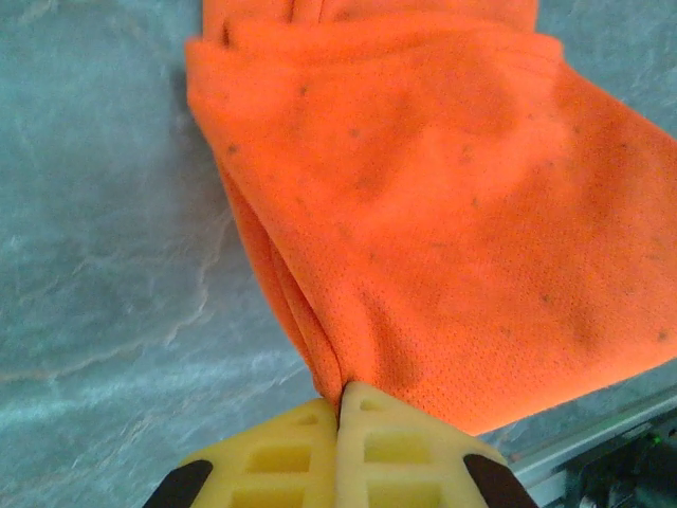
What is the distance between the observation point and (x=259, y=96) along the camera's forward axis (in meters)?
0.161

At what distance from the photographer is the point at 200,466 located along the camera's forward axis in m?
0.062

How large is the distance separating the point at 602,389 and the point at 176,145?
0.372 meters

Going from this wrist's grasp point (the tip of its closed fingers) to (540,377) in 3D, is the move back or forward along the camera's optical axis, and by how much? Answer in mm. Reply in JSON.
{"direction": "forward", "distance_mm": 24}

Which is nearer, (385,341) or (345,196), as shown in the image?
(385,341)

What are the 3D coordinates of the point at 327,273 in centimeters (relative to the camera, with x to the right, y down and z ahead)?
(-0.1, 0.5, 10.3)

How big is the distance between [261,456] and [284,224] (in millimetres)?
62

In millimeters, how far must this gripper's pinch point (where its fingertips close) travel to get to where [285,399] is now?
112

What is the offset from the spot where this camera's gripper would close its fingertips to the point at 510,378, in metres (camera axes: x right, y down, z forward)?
(0.048, -0.001, 0.021)

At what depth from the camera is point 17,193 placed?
5.42 inches

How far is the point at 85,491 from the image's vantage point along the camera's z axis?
0.523 feet

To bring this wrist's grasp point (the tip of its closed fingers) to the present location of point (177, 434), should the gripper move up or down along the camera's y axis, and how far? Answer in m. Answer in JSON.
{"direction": "down", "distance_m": 0.041}

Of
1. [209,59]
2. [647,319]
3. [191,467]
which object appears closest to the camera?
[191,467]

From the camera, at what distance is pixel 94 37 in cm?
14.3

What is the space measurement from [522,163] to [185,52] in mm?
141

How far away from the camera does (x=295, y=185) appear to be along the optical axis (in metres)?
0.142

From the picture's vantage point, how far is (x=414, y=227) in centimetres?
15.0

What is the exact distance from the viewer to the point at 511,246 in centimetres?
14.9

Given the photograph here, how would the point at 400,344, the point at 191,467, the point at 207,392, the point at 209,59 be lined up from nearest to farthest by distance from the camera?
1. the point at 191,467
2. the point at 400,344
3. the point at 209,59
4. the point at 207,392

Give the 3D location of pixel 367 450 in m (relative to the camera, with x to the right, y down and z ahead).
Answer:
(0.006, 0.032, 0.068)

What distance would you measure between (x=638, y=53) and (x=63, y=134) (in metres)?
0.377

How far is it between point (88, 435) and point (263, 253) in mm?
106

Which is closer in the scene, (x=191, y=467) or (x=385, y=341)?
(x=191, y=467)

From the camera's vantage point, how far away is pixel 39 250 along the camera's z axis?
0.468 ft

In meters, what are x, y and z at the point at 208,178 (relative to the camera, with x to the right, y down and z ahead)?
(-0.050, -0.031, 0.168)

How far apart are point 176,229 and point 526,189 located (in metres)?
0.140

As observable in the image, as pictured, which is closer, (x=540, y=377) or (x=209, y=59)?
(x=540, y=377)
